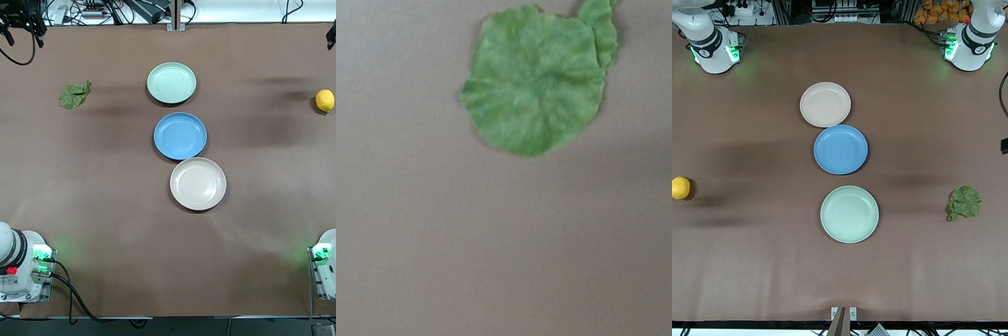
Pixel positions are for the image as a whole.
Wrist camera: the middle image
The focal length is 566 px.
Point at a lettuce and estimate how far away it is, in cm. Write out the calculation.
Position in the image: (541, 75)
Edges: (475, 41), (606, 77)
Apparent size = sqrt((606 - 475)^2 + (77 - 41)^2) = 136 px
Real size ≈ 10.1 cm
Depth = focal length * real size / apparent size = 566 * 10.1 / 136 = 42.0 cm
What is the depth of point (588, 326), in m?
0.509
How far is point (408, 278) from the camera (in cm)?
49.3
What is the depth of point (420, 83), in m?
0.437
